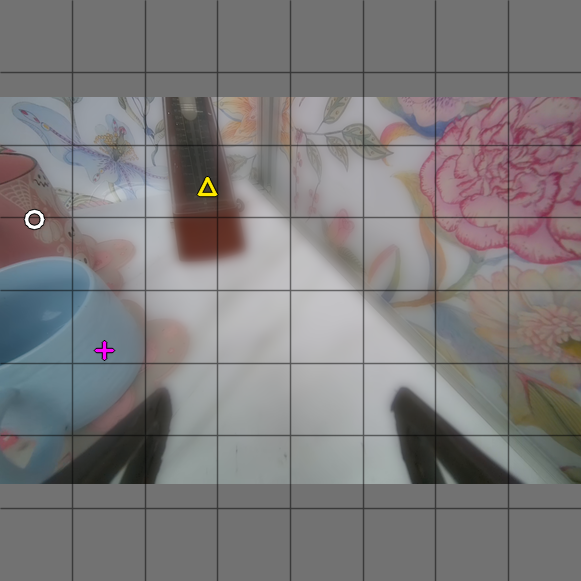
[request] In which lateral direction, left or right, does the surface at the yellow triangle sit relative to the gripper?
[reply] left
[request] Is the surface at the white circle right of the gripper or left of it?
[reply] left
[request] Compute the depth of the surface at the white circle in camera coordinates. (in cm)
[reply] 20.8 cm
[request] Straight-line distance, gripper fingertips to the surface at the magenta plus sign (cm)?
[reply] 14.3 cm
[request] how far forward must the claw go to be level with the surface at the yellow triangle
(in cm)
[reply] 22.8 cm
